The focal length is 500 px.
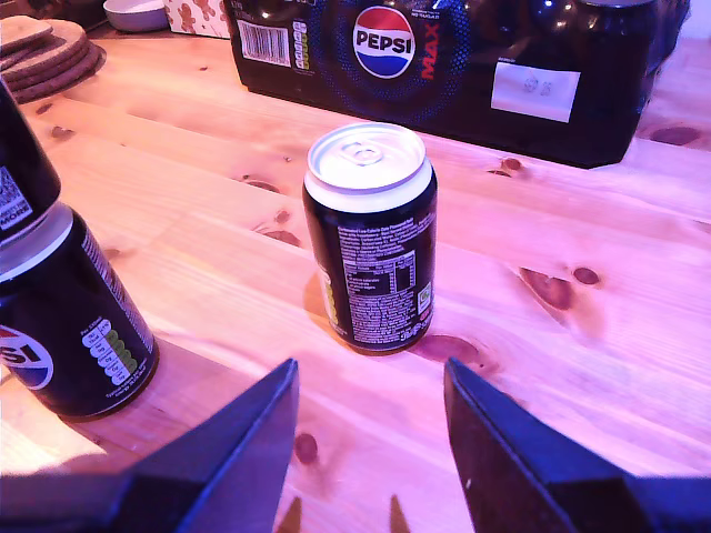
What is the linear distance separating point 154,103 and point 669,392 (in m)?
0.531

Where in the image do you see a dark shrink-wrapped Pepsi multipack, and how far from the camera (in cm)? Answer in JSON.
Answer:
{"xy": [466, 68], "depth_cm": 39.5}

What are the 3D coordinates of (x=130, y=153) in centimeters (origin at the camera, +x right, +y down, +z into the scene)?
(-21.7, -10.8, 47.1)

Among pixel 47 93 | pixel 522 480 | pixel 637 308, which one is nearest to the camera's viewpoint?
pixel 522 480

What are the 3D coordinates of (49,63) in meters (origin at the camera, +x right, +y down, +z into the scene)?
(-0.358, -0.235, 0.575)

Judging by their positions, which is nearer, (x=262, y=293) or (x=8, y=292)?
(x=8, y=292)

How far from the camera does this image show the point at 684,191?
368mm

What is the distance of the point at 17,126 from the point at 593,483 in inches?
8.72

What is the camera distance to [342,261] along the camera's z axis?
23.7cm

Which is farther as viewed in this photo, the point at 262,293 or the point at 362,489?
the point at 262,293

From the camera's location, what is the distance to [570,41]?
345mm

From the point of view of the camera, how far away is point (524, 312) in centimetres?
30.1

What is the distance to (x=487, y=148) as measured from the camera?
0.429 metres

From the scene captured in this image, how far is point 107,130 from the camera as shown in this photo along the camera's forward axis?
1.667 feet

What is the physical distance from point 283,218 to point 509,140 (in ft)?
0.638

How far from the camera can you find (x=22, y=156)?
0.195 m

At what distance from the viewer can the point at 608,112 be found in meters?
0.365

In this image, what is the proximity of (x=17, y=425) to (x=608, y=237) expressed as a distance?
37.5 centimetres
